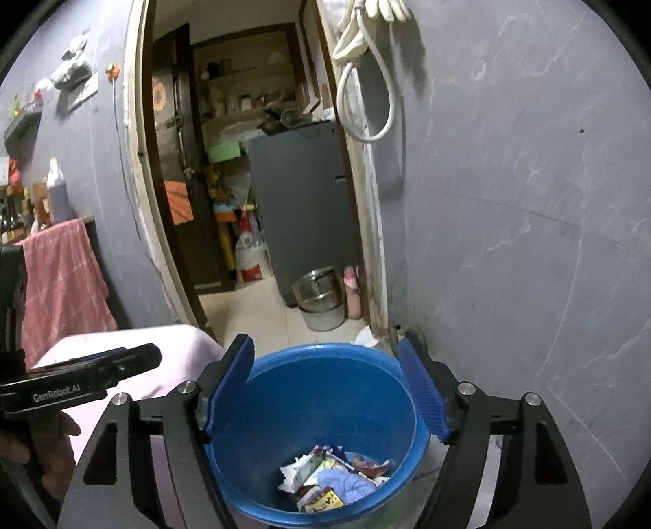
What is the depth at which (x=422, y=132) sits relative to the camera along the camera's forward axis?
0.548 metres

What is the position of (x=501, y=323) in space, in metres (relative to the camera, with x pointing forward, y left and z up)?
(0.429, -0.385, -0.113)

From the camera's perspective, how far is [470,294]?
1.741 ft

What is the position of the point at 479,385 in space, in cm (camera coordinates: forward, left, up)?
(52.1, -41.8, -30.5)

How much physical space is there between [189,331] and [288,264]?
34.53 inches

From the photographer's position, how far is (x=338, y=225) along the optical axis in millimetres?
1175

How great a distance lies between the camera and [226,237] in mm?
1612

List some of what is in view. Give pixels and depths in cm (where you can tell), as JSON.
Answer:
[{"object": "trash", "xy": [330, 480], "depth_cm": 32.2}, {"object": "red towel", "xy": [61, 281]}, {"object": "grey cabinet", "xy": [305, 212], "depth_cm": 111.7}, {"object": "bucket", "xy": [326, 387], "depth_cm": 36.5}, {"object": "sack", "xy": [250, 256], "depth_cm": 165.3}]

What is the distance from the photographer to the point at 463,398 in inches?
2.59

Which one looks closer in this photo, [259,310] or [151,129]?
[151,129]

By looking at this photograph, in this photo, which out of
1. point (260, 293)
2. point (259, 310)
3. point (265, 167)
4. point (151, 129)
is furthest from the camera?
point (260, 293)

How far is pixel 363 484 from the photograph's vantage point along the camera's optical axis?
0.302 m

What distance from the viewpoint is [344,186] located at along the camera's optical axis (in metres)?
1.121

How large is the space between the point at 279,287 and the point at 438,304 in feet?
2.529

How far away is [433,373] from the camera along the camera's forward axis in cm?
8.0

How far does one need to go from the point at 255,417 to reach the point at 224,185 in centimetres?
179.0

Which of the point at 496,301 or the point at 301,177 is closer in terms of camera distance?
the point at 496,301

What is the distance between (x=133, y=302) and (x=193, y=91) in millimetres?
1403
